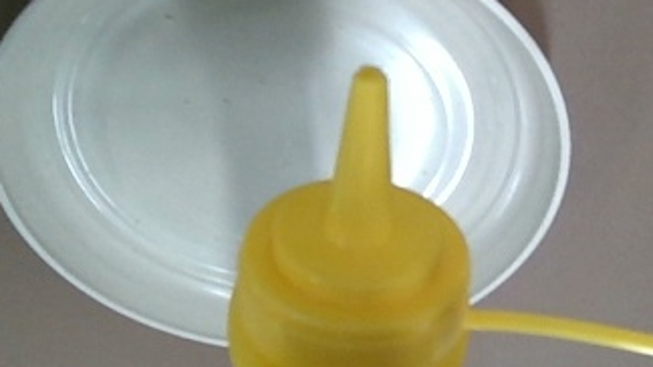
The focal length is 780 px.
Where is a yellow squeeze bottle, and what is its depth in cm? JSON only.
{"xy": [347, 307], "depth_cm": 11.9}
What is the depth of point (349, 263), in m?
0.121
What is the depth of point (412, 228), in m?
0.127
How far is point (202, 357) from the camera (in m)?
0.384
